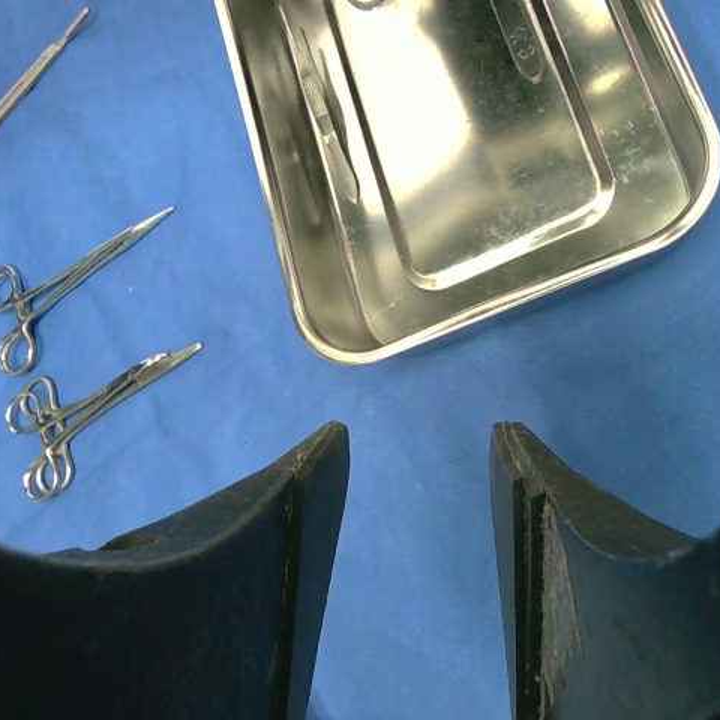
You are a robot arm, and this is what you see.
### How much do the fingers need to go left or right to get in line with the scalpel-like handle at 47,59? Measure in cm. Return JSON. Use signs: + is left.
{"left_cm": 23.1}

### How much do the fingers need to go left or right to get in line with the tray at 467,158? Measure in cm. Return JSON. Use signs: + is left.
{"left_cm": -1.8}

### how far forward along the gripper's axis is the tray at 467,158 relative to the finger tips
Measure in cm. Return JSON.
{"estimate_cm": 14.8}

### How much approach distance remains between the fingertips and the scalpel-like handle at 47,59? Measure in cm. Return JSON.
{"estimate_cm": 29.1}

